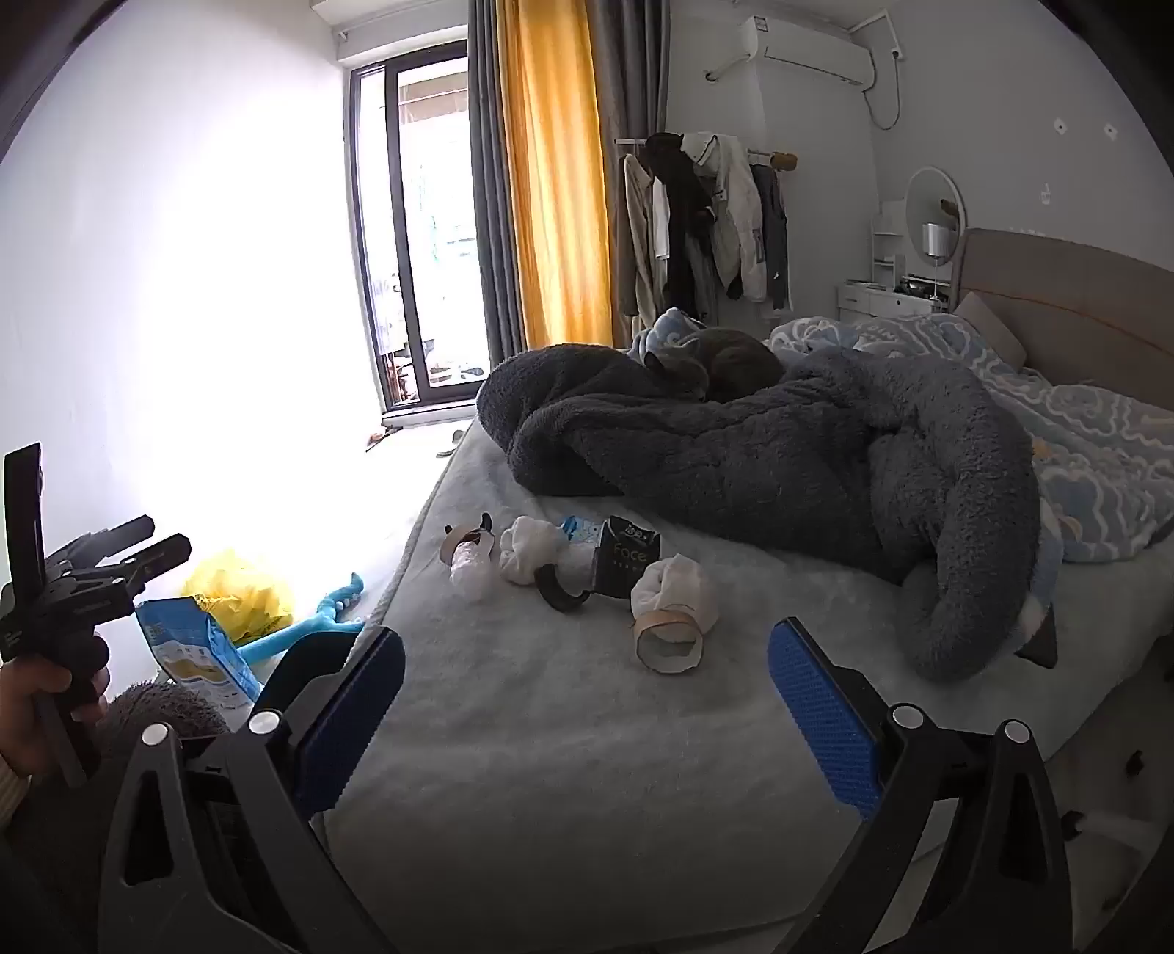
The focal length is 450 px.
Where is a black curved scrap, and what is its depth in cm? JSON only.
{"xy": [562, 591], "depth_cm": 38.5}
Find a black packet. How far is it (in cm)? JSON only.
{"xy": [628, 562], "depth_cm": 37.4}
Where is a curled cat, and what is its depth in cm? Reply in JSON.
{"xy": [727, 366], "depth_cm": 69.5}
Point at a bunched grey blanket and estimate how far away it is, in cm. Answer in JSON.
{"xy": [771, 469], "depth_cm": 44.2}
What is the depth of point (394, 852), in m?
0.180
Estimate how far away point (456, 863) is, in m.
0.180
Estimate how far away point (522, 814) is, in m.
0.209
